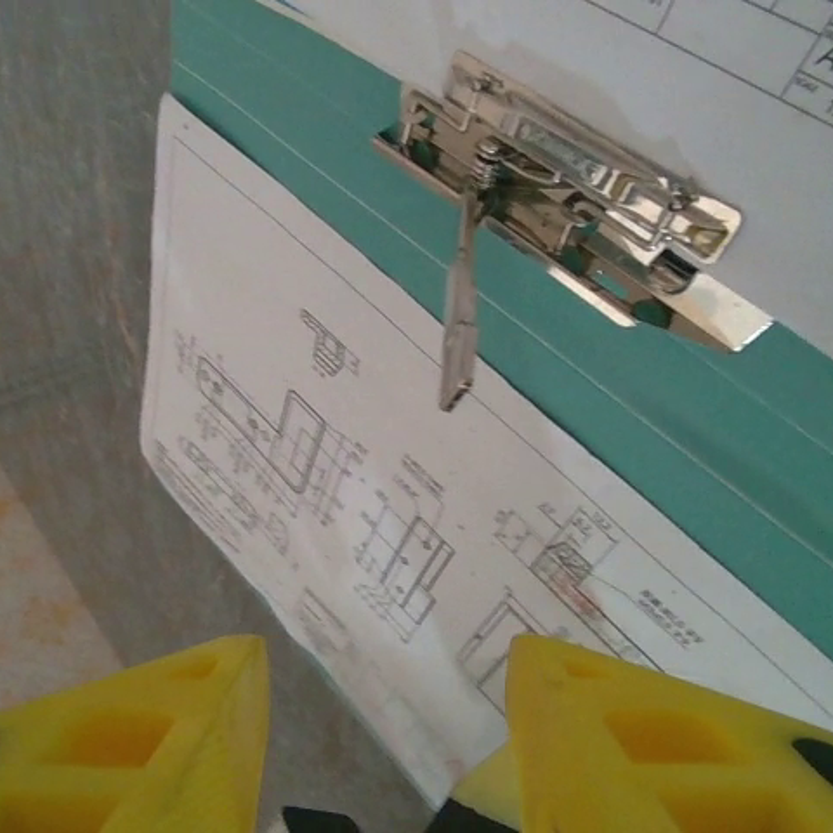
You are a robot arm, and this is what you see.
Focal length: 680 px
### from the fingertips, is the teal cover at (743, 469) under 220 millimetres away
Write 1 for yes and 0 for no.
1

### How much farther forward along the approach axis is the metal clip at (571, 174) than the fingertips? Measure in mm. A rough figure will do.
79 millimetres

### Is the metal clip at (571, 174) higher or lower than the gripper's aim point in the wrist camera, and by what distance? Measure in mm. A rough figure will do.
55 millimetres up

### Does the end effector need a leftward or rightward shift to align with the metal clip at (571, 174)?
right

